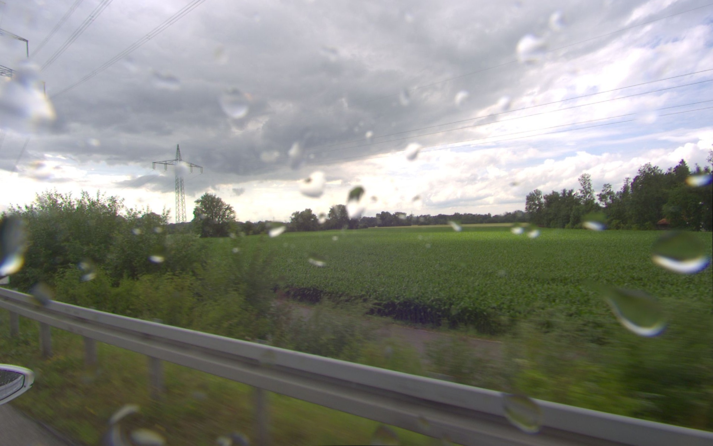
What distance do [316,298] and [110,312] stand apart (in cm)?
1868

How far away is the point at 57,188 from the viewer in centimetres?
1601

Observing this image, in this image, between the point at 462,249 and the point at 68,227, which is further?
the point at 462,249

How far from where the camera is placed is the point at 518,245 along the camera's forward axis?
66.2m

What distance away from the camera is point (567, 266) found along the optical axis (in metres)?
33.3

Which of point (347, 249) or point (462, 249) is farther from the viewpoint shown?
point (347, 249)

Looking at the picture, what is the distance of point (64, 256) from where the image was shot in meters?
14.1

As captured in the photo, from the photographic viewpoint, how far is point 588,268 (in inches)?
1269

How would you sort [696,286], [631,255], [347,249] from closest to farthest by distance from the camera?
[696,286], [631,255], [347,249]

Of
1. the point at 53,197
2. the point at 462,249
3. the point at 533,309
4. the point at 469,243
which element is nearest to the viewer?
the point at 53,197

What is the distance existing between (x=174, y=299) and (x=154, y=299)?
0.58m

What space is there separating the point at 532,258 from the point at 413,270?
1498 centimetres

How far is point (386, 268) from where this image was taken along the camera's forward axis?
38.5m

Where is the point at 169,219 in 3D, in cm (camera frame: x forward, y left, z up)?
(1435, 739, 39)

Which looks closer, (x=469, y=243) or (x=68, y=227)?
(x=68, y=227)

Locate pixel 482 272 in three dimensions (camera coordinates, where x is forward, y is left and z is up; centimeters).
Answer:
(3294, -1139, -374)

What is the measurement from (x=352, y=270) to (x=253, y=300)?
2475 cm

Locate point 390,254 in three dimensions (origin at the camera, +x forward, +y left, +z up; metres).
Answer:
(52.23, -4.80, -3.32)

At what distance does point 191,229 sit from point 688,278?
3338 cm

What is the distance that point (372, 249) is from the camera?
6816 centimetres

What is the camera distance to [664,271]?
29.5 metres

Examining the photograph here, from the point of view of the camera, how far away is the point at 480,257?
45333mm

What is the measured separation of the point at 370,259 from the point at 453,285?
73.0ft
